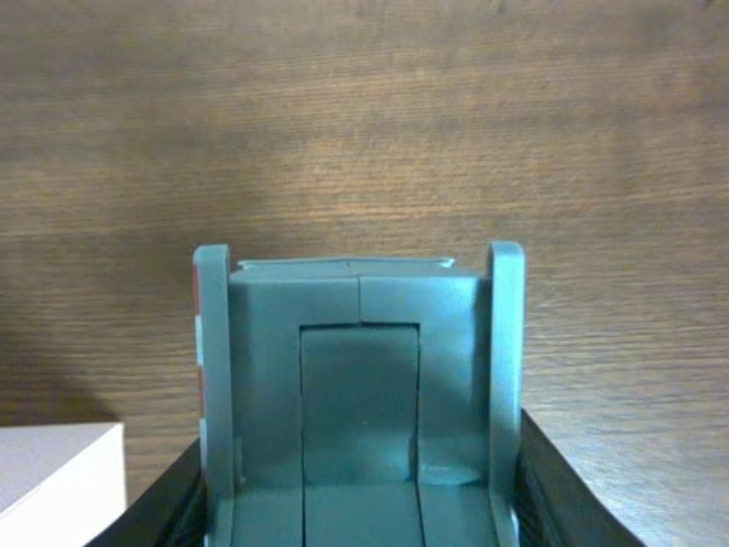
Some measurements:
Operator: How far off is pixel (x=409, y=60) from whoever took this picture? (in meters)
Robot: Approximately 0.221 meters
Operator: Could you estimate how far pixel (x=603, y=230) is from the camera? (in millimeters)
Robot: Approximately 230 millimeters
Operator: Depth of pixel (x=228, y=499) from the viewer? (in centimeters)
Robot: Approximately 7.5 centimeters
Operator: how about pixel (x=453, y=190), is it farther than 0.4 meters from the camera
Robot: No
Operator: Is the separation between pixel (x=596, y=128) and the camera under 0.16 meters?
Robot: No
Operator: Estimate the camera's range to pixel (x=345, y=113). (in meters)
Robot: Approximately 0.218 meters
